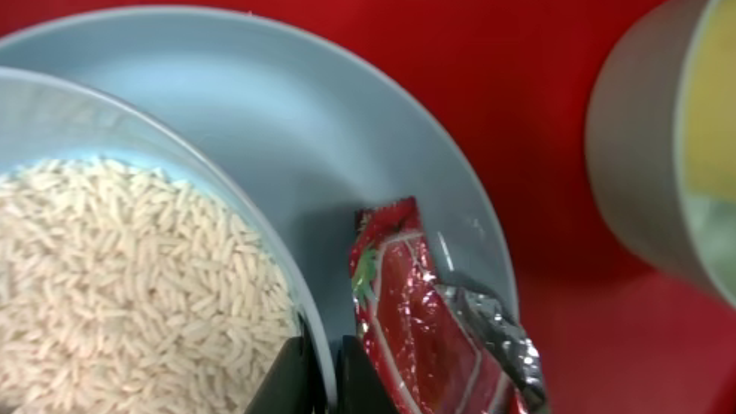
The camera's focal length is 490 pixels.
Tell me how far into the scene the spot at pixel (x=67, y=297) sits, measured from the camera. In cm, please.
11 centimetres from the camera.
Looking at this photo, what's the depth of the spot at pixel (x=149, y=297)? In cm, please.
It's roughly 12 centimetres from the lens.
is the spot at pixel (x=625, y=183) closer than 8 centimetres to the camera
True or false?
false
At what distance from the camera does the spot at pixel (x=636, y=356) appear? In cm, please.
The camera is 20 centimetres from the spot at pixel (x=636, y=356).
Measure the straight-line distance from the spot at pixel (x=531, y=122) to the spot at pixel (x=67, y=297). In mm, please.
Roughly 150 millimetres in a straight line.
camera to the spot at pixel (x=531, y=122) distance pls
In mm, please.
Looks like 170 millimetres.
